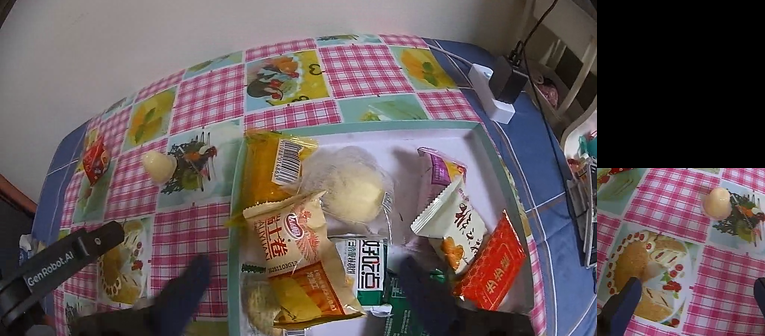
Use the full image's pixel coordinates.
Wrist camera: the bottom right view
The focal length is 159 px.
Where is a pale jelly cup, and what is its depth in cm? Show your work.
Position in the image: (718, 203)
Endpoints: (701, 205), (730, 202)
Size in the image = √((730 - 701)² + (205 - 202)²) = 29 px
Physical size ≈ 4.0 cm
Depth = focal length · physical size / size in the image = 159 · 4.0 / 29 = 21.9 cm
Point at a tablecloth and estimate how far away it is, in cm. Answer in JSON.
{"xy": [671, 203], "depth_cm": 22.8}
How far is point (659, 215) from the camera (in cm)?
21.8
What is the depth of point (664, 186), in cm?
23.7
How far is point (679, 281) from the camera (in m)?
0.189
